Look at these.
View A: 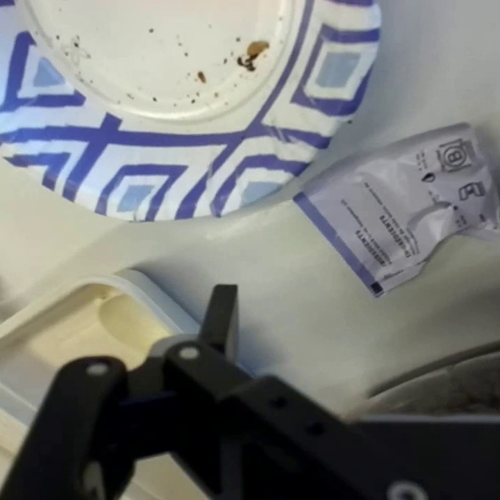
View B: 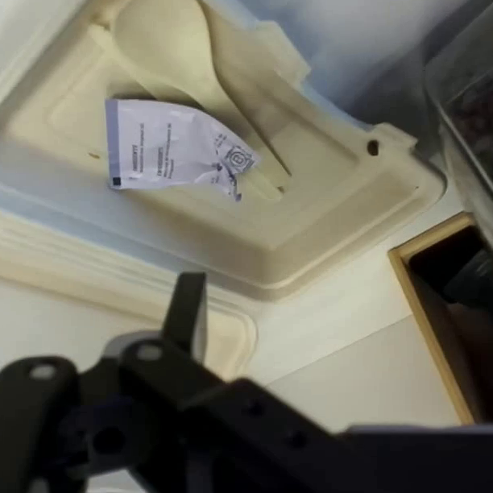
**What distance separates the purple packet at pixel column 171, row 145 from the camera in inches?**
10.8 inches

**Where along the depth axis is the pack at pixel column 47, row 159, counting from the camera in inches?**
10.9 inches

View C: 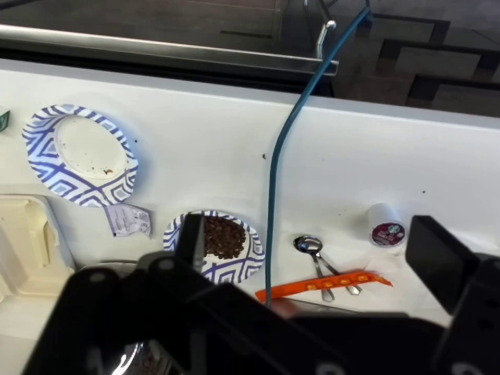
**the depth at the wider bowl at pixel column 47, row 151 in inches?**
20.4 inches

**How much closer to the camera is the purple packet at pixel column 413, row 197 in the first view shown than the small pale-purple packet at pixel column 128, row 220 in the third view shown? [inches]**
15.0 inches

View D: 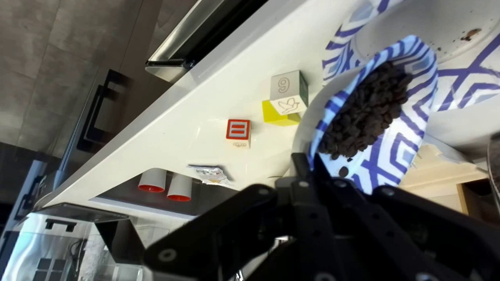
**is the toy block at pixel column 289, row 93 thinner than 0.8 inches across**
no

